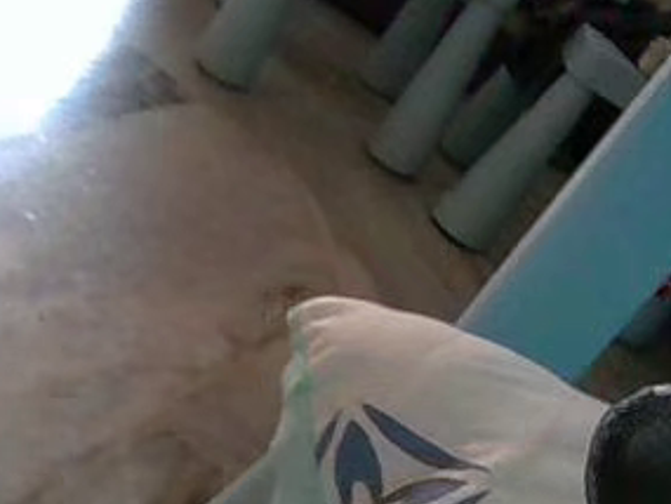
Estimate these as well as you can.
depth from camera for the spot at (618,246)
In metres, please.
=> 0.332m.
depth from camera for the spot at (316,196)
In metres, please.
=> 1.110m.
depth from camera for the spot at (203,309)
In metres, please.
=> 0.832m.
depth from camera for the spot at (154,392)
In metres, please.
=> 0.723m.
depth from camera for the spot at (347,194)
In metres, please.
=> 1.164m.
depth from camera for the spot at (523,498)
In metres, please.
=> 0.206m.
